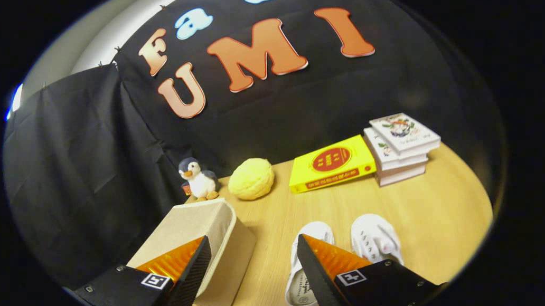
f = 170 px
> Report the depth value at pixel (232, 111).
779 mm
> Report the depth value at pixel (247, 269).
308 mm
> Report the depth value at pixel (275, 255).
331 mm
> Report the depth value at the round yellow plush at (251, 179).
537 mm
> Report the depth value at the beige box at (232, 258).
274 mm
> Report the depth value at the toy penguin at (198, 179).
670 mm
